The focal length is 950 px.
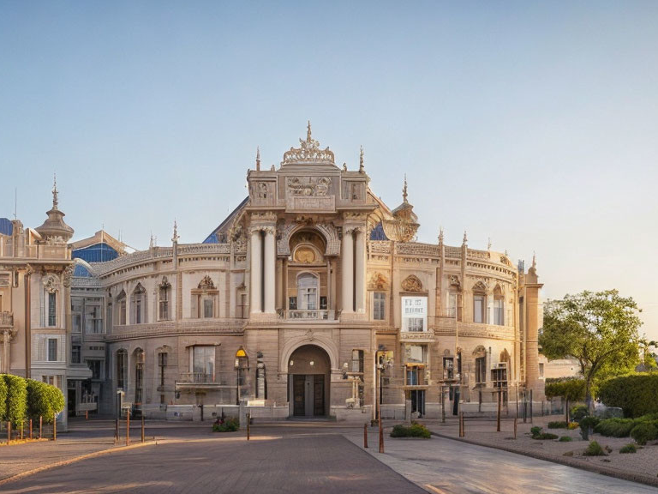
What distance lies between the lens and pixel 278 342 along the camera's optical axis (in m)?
64.9

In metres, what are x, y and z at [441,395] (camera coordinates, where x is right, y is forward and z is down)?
(8.48, 71.41, 11.19)

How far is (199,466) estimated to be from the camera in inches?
1264

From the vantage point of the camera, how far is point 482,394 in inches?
2968

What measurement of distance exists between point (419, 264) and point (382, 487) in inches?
1913

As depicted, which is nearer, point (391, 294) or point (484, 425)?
point (484, 425)

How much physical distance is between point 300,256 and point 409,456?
34.5 meters

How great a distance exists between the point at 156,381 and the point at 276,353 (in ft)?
42.1

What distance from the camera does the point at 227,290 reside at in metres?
71.2

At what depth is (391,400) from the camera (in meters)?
70.4

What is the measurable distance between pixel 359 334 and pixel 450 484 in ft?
127

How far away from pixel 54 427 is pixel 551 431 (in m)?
26.6

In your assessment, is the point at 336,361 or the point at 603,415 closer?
the point at 603,415

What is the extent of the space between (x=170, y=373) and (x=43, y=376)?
10918 mm

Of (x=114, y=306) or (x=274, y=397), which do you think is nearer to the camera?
(x=274, y=397)

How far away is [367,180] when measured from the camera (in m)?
66.8

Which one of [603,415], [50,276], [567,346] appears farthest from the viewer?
[567,346]

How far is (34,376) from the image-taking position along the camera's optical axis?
63.3 metres

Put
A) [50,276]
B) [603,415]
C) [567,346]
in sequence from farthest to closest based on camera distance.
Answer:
[567,346]
[50,276]
[603,415]

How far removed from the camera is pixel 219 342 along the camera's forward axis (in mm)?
70478

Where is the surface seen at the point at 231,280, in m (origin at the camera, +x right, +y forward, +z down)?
(-7.32, 71.24, 2.48)

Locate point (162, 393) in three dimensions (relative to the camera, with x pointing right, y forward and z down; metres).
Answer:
(-12.67, 71.93, 11.11)

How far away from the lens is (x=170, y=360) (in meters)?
71.7
